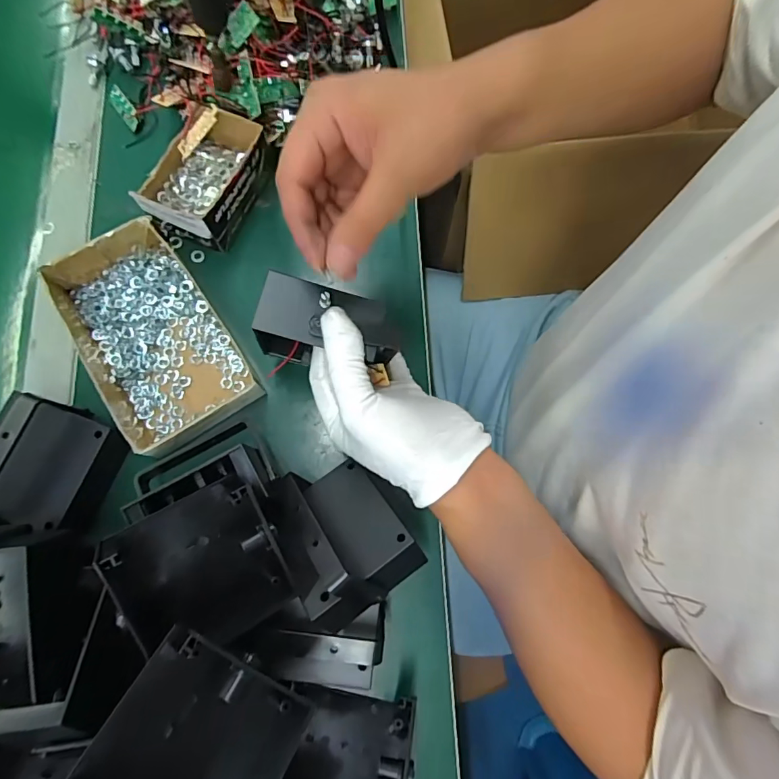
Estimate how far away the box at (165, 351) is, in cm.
37.5
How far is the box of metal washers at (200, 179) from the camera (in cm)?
40.1
